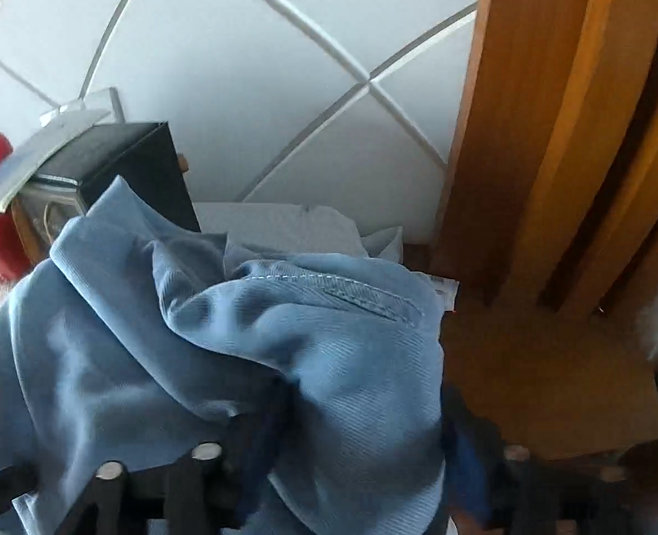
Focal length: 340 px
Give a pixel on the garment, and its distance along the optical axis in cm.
(248, 356), 11.9 cm

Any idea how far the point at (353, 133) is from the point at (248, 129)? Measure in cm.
~17.0 cm

